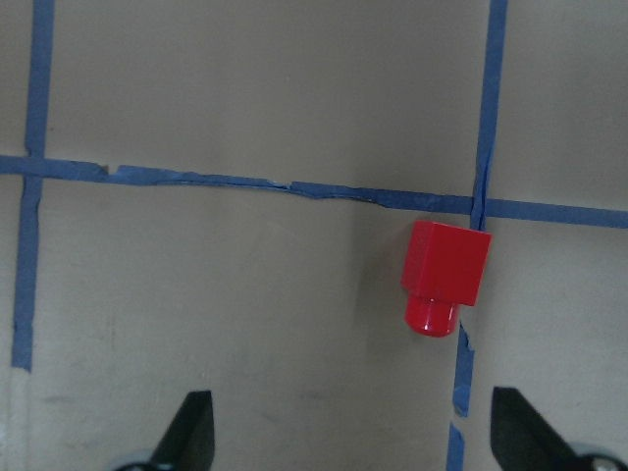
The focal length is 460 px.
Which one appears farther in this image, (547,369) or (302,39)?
(547,369)

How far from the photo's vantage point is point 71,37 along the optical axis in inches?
8.91

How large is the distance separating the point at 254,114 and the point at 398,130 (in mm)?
78

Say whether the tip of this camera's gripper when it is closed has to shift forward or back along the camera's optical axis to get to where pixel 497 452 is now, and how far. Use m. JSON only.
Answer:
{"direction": "back", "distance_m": 0.020}

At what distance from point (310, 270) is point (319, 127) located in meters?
0.077

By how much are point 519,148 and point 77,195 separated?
23.8cm

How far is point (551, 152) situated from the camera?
25.6 cm

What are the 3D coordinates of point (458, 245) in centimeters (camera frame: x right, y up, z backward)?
(7.0, -0.4, -22.1)

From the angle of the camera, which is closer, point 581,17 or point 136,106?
point 136,106

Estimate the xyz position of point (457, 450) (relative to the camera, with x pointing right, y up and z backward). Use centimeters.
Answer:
(8.2, -12.2, -26.0)

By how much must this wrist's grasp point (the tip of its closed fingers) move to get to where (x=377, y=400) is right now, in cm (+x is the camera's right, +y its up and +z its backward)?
(2.2, -3.3, -9.3)

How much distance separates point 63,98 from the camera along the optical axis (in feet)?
0.747

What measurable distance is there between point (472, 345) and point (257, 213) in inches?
5.58

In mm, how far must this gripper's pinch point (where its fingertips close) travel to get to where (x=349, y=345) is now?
90

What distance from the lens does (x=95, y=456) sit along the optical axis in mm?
240

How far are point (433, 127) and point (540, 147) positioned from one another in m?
0.063

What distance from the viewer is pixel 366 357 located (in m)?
0.252

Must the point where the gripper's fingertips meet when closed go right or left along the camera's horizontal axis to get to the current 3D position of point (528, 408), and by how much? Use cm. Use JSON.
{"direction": "right", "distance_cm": 4.8}

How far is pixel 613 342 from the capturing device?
267 millimetres

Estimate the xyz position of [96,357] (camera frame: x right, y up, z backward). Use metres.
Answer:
(-0.114, -0.063, -0.237)

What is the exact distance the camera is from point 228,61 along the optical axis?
0.235 m

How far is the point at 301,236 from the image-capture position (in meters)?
0.244

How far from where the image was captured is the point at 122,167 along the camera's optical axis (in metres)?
0.233

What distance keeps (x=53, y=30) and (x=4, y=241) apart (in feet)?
0.356
